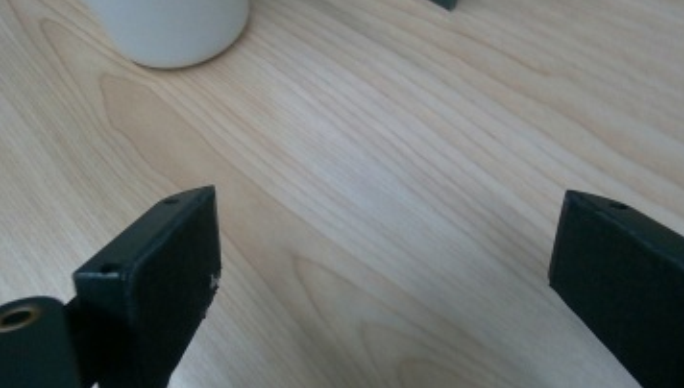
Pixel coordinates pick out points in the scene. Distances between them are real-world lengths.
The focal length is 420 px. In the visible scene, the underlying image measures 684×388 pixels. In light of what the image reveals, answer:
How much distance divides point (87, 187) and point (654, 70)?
0.234m

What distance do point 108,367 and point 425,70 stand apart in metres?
0.158

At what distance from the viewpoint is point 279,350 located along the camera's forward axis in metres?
0.125

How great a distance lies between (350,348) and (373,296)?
0.057ft

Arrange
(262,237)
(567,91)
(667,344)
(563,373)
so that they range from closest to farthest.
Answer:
1. (667,344)
2. (563,373)
3. (262,237)
4. (567,91)

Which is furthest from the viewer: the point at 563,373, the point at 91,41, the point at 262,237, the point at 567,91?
the point at 91,41

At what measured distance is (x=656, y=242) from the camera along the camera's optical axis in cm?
6.8

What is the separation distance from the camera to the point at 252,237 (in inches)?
5.67

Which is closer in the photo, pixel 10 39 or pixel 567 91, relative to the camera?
pixel 567 91

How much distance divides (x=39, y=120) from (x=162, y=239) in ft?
0.489

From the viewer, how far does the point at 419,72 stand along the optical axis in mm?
179

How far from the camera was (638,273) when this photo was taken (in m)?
0.070

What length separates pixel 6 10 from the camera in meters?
0.213

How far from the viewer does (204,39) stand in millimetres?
175

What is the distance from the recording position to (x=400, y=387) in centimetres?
11.9

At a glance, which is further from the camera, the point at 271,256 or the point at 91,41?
the point at 91,41

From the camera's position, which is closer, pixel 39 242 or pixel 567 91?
pixel 39 242

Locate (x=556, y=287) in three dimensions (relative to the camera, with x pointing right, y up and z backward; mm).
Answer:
(47, -20, -90)

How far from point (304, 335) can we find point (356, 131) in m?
0.079

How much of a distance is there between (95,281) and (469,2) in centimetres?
20.0

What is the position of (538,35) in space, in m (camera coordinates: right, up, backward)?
(0.089, 0.072, -0.187)

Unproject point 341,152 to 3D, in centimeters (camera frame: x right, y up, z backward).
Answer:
(0.0, 1.6, -16.0)

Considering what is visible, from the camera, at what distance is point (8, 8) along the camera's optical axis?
214 mm
